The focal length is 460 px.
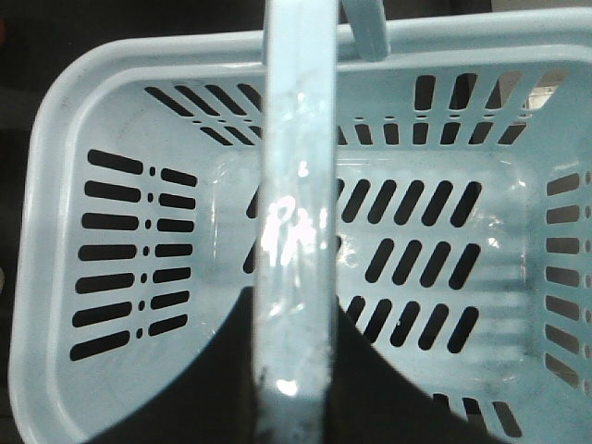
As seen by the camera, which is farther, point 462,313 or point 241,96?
point 462,313

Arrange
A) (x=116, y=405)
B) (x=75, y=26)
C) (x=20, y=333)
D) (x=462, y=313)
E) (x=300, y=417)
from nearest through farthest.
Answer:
(x=300, y=417)
(x=20, y=333)
(x=116, y=405)
(x=462, y=313)
(x=75, y=26)

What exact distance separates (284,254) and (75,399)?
0.201m

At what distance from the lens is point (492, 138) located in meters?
0.277

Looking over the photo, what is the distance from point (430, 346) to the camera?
308mm

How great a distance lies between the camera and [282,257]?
85 mm

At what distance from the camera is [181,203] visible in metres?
0.333

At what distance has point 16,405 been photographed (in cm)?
20.6

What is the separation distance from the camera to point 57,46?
0.612 m

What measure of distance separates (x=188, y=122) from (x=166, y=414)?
23.7cm

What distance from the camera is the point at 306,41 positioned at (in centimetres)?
9.0

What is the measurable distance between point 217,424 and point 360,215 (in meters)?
0.273

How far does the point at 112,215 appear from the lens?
27.0cm

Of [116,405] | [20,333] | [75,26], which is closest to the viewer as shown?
[20,333]

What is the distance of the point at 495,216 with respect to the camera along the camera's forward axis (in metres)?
0.303

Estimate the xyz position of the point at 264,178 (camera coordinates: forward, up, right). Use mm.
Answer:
(88, 5, -4)

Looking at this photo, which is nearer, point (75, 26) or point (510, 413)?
point (510, 413)

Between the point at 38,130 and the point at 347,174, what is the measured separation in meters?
0.197

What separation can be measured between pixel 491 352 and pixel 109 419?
0.760 feet

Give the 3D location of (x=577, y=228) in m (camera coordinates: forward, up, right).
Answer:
(0.243, -0.013, 0.153)

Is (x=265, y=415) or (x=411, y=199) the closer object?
(x=265, y=415)

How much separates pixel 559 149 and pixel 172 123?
21.7 centimetres

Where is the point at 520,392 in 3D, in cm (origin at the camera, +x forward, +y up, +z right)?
(27.2, -11.1, 13.8)
